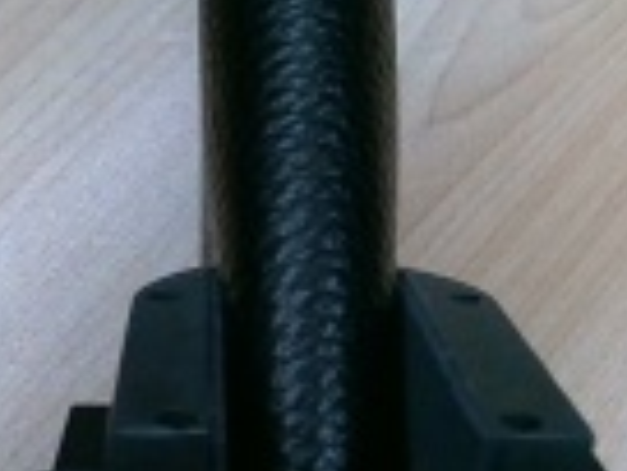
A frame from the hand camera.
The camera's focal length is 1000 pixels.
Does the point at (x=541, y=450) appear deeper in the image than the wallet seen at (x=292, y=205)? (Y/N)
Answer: N.
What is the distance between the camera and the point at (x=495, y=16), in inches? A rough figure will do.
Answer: 8 in.
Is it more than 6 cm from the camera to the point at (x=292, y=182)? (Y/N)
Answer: Y.
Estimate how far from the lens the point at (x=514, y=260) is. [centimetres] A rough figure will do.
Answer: 19 cm.
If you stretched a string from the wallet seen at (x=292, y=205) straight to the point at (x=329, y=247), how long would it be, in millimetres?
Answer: 6 mm.
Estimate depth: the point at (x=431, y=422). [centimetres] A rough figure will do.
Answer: 9 cm.
